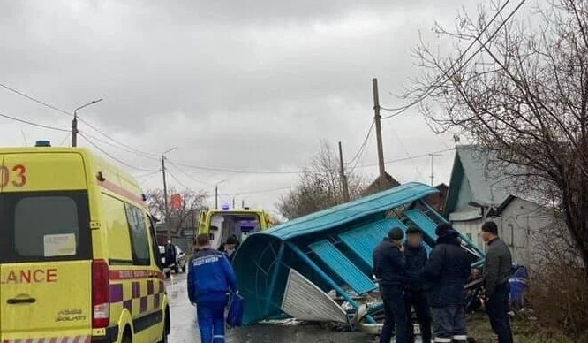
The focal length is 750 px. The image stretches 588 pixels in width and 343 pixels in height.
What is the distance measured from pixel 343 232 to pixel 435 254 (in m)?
5.45

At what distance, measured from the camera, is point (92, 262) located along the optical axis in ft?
22.3

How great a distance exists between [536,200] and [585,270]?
9.21 ft

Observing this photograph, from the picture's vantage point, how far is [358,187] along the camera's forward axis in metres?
61.7

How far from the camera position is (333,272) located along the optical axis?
42.8 ft

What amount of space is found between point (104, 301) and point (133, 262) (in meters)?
1.57

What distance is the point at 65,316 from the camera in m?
6.74

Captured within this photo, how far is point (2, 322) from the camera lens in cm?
672

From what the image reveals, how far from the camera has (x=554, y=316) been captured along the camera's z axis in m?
10.2

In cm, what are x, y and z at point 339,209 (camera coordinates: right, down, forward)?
(91, 76, 1512)

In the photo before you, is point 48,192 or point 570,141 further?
point 570,141

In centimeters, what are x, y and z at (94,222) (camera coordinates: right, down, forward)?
(-184, 47, 691)

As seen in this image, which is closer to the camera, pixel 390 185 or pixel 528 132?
pixel 528 132

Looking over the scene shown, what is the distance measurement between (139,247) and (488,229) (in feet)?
13.4

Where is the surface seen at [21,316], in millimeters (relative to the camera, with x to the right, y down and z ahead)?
(-2459, 1312, 6741)

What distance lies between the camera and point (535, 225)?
697 inches

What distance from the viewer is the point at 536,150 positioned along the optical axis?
9.14 meters

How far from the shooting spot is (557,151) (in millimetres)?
9015

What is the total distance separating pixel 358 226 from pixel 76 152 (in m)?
7.91

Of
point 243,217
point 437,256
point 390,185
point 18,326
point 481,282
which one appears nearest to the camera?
point 18,326

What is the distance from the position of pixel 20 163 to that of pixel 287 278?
6.85 meters

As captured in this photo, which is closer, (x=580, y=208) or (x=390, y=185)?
(x=580, y=208)

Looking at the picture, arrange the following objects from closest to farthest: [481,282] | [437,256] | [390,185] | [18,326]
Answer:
[18,326], [437,256], [481,282], [390,185]
